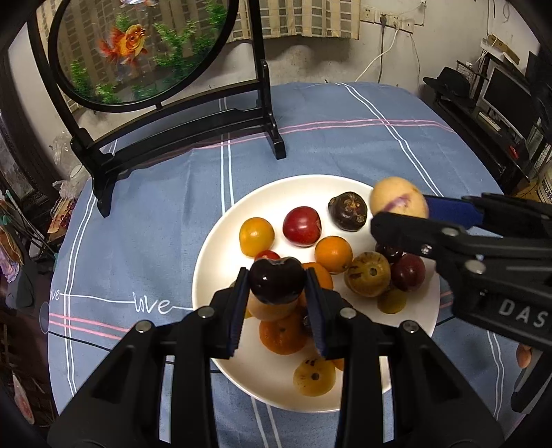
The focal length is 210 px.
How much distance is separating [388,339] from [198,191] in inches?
11.52

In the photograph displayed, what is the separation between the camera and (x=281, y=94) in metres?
0.429

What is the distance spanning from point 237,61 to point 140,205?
0.798m

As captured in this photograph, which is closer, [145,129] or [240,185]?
[240,185]

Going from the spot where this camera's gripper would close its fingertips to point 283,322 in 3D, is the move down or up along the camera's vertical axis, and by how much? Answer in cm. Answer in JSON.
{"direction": "down", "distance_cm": 5.0}

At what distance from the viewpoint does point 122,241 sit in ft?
0.842

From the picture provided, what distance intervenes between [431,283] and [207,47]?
15.97 inches

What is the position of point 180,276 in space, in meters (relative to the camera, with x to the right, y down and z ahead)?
(-0.112, 0.069, 0.225)

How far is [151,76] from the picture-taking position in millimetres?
218

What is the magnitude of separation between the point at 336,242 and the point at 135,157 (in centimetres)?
36.5

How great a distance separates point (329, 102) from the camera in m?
0.389

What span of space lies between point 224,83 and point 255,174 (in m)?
0.774

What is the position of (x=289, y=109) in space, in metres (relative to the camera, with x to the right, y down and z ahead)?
(0.028, -0.222, 0.391)

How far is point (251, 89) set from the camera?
0.285 meters

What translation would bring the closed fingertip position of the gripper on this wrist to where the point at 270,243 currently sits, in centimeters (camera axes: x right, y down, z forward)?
(-0.5, -0.9, 8.8)

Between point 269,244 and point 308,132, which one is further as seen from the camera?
point 308,132

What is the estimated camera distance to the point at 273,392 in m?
0.138

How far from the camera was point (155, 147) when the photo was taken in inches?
12.52

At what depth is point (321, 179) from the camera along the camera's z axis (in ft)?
0.817

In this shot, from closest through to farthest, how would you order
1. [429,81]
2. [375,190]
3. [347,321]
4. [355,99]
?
[347,321]
[375,190]
[355,99]
[429,81]

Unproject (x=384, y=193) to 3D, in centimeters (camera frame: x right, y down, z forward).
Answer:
(6.0, -1.4, 10.5)

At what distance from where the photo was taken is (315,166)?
308 millimetres

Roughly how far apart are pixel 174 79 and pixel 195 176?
16.1 cm

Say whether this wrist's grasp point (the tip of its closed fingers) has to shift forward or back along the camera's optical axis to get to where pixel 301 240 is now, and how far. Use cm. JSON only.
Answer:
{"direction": "forward", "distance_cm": 8.2}

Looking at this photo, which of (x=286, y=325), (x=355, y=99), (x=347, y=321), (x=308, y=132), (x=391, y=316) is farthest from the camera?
(x=355, y=99)

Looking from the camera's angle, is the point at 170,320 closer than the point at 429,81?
Yes

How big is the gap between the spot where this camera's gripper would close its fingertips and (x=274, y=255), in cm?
7.1
